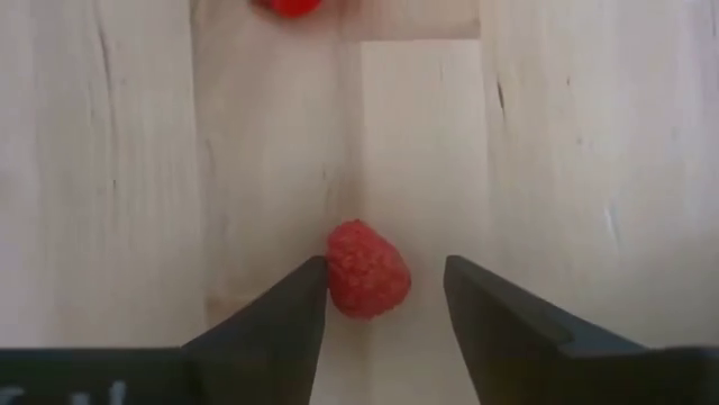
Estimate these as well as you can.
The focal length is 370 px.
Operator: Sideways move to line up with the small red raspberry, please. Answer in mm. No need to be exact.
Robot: 8 mm left, approximately.
